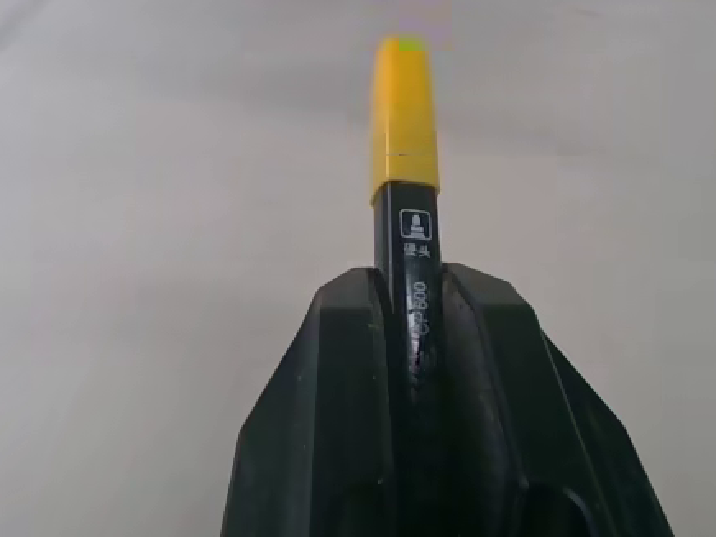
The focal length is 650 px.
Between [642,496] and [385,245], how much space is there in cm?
4.9

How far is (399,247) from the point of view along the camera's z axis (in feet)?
0.314

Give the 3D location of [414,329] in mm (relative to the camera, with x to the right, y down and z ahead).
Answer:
(8, 8, 87)

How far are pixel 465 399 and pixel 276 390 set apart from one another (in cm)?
2.1

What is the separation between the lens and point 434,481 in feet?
0.239

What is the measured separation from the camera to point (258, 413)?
6.8cm

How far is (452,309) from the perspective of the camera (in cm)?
8.5

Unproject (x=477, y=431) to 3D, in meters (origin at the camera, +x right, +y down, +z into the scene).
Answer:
(0.012, 0.017, 0.067)

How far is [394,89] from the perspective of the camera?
0.115 m

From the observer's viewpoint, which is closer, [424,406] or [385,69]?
[424,406]

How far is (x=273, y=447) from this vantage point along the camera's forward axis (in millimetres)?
64

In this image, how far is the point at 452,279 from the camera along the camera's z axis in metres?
0.088

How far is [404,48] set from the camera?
0.399 feet

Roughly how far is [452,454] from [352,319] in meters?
0.019

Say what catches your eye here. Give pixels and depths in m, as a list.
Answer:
- marker [413, 293]: 0.091 m

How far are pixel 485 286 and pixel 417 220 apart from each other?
2.0cm
